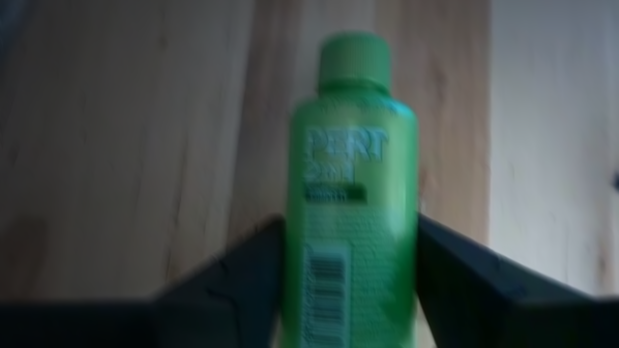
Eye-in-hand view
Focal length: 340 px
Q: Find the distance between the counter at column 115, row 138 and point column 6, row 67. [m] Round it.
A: 0.04 m
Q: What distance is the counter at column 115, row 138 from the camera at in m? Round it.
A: 0.11 m
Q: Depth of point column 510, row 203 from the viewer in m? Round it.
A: 0.11 m
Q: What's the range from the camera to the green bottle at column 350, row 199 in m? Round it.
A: 0.08 m
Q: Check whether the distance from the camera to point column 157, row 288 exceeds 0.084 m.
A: Yes
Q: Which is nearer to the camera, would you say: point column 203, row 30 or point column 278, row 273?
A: Point column 278, row 273
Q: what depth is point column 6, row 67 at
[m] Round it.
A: 0.11 m
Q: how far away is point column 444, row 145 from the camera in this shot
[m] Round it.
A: 0.11 m
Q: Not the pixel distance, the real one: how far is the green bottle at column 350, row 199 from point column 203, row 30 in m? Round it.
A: 0.08 m
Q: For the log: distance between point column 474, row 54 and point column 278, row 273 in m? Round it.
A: 0.10 m
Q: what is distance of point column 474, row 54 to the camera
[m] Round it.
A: 0.12 m
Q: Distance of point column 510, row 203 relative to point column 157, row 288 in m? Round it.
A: 0.12 m
